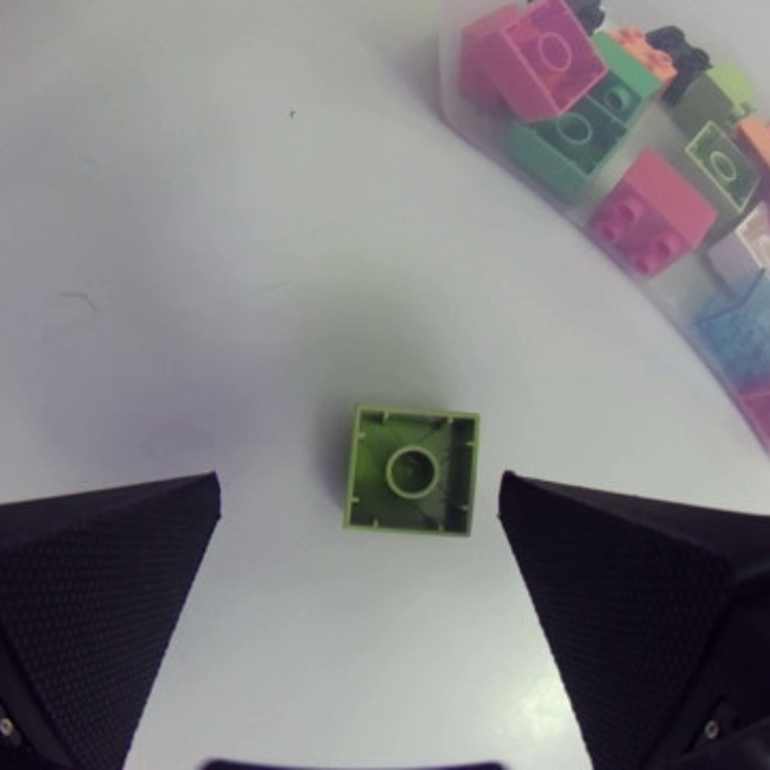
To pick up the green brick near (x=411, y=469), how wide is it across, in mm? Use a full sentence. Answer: The green brick near (x=411, y=469) has a width of 32 mm.
